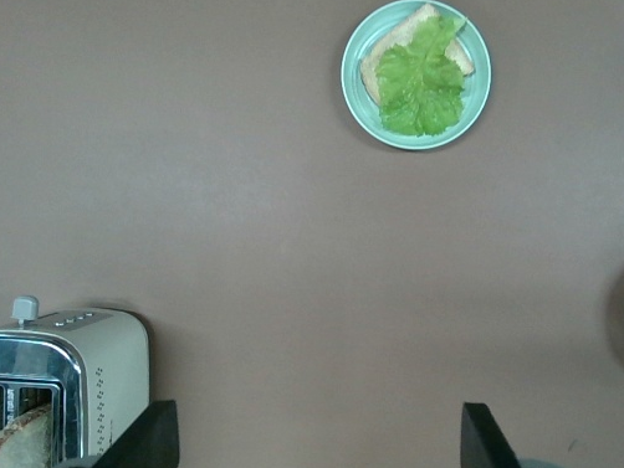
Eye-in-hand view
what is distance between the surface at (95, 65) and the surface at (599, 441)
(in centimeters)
88

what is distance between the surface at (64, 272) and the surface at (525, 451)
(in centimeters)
70

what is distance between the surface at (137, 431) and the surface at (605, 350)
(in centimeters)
69

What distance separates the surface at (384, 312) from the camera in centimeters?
66

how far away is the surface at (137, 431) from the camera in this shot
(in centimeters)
13

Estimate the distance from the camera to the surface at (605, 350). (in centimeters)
63

